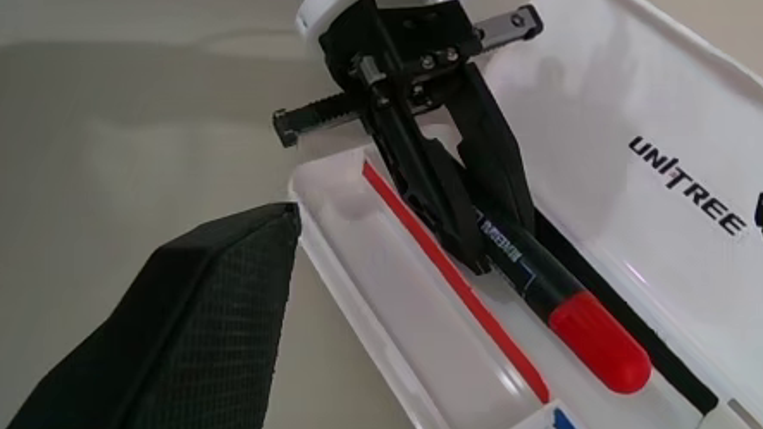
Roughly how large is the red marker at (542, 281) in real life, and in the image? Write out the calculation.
Real span ~ 8.2 cm
Edge pixels: (479, 216), (643, 385)
Apparent span = sqrt((643 - 479)**2 + (385 - 216)**2) = 235 px
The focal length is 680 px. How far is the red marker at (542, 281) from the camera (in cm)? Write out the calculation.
Depth = focal length * real span / apparent span = 680 * 8.2 / 235 = 23.7 cm
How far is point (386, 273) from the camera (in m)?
0.263
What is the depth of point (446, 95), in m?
0.265
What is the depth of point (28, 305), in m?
0.233
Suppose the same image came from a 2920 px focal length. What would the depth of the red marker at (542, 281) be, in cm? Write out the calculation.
Depth = focal length * real span / apparent span = 2920 * 8.2 / 235 = 101.9 cm
